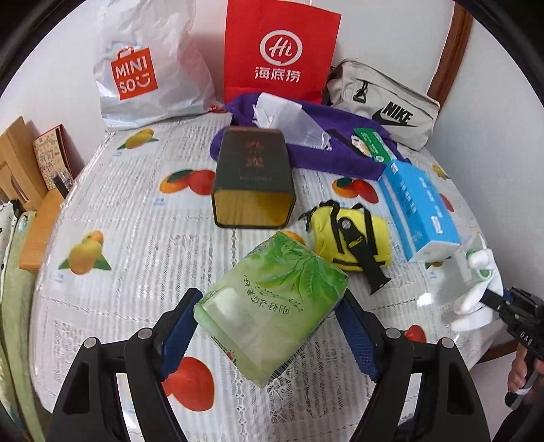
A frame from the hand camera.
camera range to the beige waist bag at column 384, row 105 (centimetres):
38
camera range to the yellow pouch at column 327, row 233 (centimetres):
22
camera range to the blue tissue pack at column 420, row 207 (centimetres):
22
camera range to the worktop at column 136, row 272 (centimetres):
19
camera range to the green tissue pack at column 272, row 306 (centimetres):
9
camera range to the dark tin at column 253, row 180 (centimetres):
19
